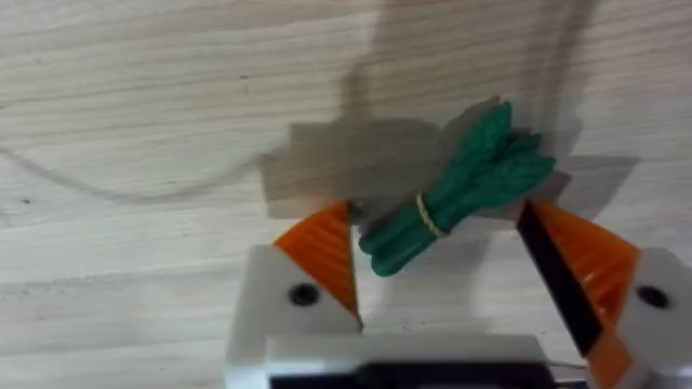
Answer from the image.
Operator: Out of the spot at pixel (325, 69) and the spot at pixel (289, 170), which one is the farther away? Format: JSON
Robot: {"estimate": "spot at pixel (289, 170)"}
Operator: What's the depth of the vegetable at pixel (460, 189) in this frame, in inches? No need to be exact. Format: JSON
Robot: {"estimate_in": 6}
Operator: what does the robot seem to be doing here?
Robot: It seems to be lining up its open gripper to pick up an item from the table.
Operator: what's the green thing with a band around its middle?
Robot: It looks like a toy bunch of asparagus.
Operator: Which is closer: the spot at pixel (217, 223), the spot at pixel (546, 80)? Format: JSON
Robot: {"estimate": "spot at pixel (546, 80)"}
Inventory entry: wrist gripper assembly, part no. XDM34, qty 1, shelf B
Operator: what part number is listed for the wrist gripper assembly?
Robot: XDM34
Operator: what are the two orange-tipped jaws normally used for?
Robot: Gripping and holding objects
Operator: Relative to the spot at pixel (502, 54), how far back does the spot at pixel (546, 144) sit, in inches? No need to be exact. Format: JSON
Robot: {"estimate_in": 1}
